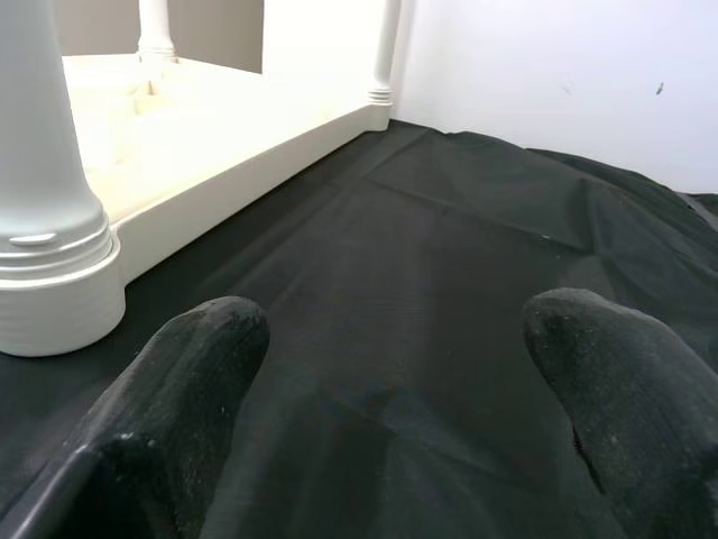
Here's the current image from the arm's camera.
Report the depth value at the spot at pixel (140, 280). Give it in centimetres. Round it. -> Approx. 24 cm.
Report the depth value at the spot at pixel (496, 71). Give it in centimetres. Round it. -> Approx. 56 cm.
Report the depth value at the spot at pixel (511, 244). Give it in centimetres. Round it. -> Approx. 31 cm.
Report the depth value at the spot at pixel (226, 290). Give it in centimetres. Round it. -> Approx. 23 cm.
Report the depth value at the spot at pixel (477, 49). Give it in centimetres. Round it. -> Approx. 56 cm.
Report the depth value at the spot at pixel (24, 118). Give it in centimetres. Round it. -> Approx. 17 cm.
